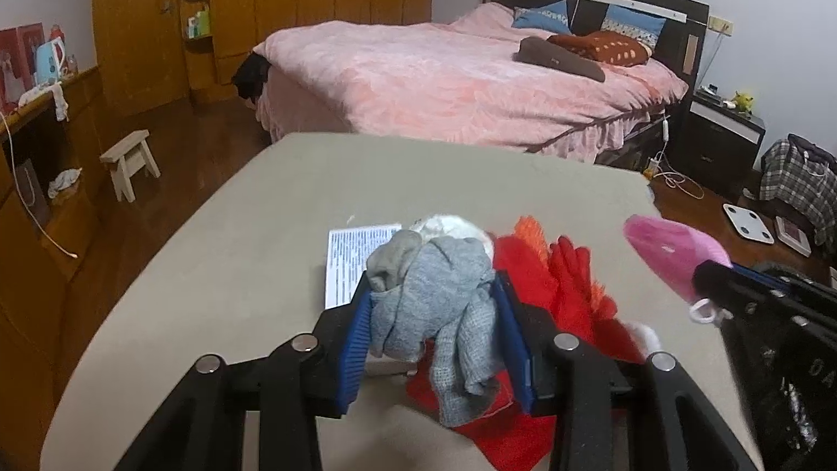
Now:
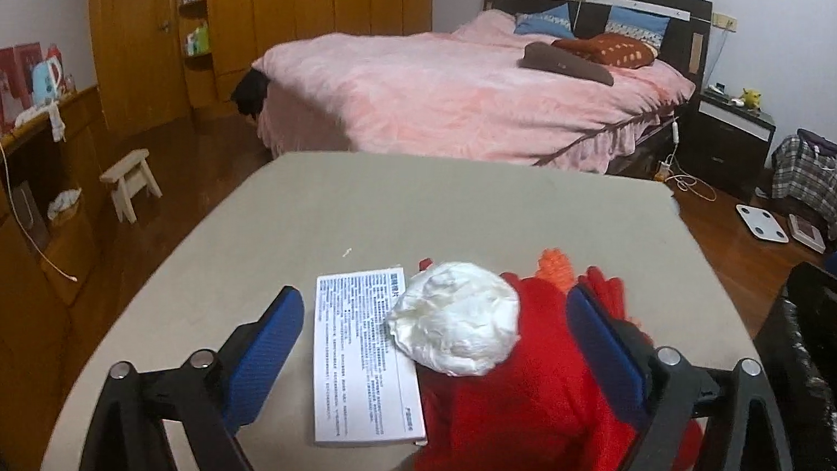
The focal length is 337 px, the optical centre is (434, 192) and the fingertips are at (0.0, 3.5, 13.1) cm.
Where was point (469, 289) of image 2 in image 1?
[453, 235]
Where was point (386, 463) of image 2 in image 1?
[381, 392]
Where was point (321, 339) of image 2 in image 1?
[332, 281]
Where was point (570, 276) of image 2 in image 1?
[542, 239]
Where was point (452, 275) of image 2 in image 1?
[441, 223]
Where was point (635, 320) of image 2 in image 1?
[600, 284]
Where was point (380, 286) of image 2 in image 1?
[382, 238]
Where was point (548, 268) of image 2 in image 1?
[522, 231]
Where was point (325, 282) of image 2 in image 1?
[336, 236]
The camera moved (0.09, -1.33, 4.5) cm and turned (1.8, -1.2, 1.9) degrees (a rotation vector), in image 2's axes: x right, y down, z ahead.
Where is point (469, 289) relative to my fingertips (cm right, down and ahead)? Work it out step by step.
Same point in image 1: (453, 235)
Lens distortion: small
Corrected for the turn = (453, 235) rotated by (-1.8, 1.2, -1.9) degrees = (462, 245)
Shift in y = 245 - 289 = -44 px
Pixels from centre = 245 - 192 = 53 px
Depth = (focal length * move down - pixels from centre * move ahead) / shift = (337 * (-1.33) - 53 * 4.5) / (-44) = (-448.21 - 238.5) / (-44) = -686.71 / (-44) = 15.6 cm
Right of the camera: about 1.7 cm
Down from the camera: about 4.7 cm
Offset = (right, down, depth) - fingertips = (1.7, 4.7, 15.6) - (0.0, 3.5, 13.1) = (1.7, 1.2, 2.5) cm
Between the fingers? no
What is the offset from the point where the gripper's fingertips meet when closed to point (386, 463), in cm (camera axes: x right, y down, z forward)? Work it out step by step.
Same point in image 1: (381, 392)
Lens distortion: too large to triangulate
Depth: about 13.8 cm
Right of the camera: about -2.6 cm
Down from the camera: about 14.8 cm
Offset = (right, down, depth) - fingertips = (-2.6, 14.8, 13.8) - (0.0, 3.5, 13.1) = (-2.6, 11.3, 0.7) cm
Between the fingers? no
